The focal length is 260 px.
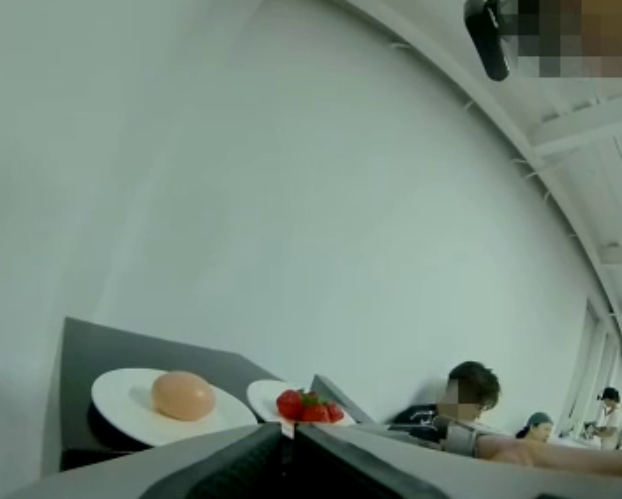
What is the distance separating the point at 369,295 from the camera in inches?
41.55

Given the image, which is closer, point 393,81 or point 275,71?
point 275,71

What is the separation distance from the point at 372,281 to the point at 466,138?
1.103 metres

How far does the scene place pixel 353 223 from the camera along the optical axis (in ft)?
3.497

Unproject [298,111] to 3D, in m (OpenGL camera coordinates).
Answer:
(-0.043, 0.558, -1.039)

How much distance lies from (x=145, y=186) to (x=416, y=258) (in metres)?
1.117

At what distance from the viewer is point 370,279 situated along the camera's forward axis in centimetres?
106.8

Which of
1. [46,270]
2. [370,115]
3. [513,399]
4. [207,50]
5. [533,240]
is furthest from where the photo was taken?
[533,240]

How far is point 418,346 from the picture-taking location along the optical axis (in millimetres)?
1133

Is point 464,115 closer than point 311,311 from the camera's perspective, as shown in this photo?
No

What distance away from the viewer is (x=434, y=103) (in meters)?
1.379

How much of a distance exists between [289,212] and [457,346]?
1079 mm

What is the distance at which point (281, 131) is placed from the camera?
3.275 ft

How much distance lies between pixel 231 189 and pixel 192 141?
22.0 cm

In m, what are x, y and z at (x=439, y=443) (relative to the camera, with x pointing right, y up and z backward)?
(0.139, -0.195, -0.219)

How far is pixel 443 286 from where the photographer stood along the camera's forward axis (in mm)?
1230

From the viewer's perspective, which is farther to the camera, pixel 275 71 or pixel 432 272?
pixel 432 272

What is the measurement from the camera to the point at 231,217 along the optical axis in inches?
34.75

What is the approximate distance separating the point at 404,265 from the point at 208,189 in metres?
0.847

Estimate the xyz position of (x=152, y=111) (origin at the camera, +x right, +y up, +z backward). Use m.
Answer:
(-0.534, 0.496, -0.802)

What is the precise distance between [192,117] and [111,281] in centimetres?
62.7

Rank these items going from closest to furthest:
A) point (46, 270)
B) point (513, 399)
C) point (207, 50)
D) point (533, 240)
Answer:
point (46, 270)
point (207, 50)
point (513, 399)
point (533, 240)

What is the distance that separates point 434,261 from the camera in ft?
4.002
